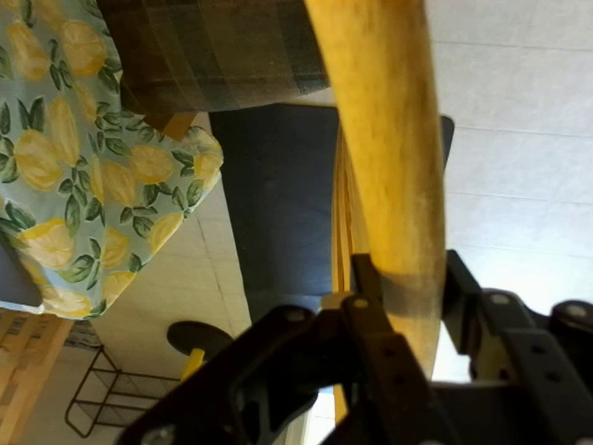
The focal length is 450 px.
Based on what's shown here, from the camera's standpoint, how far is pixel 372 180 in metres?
0.128

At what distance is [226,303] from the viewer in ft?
6.911

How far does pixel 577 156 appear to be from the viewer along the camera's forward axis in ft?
3.973

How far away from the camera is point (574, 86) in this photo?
3.521 feet

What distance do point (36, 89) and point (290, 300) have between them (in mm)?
1554

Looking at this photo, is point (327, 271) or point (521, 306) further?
point (327, 271)

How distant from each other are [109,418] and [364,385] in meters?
3.041

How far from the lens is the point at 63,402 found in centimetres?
261.4

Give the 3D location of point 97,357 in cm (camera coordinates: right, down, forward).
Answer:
(-115.0, 78.4, 270.2)

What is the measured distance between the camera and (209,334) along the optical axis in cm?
232.2

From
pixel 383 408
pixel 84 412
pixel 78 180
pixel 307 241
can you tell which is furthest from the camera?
pixel 84 412

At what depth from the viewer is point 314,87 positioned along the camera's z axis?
66.7 cm

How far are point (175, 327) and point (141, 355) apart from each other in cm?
49.6

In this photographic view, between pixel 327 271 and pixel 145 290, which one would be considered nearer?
pixel 327 271

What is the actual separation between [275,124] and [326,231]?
0.465m

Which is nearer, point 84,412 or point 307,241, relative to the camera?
point 307,241

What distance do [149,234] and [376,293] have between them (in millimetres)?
710

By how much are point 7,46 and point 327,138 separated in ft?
3.044

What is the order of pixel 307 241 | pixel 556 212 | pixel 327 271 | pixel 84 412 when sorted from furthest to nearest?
pixel 84 412
pixel 327 271
pixel 307 241
pixel 556 212

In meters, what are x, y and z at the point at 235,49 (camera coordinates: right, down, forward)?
(-0.086, -0.244, 0.648)

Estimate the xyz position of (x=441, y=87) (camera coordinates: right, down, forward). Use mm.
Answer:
(371, -346, 1141)

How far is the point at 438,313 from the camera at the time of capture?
0.154 m

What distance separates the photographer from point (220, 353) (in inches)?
4.13
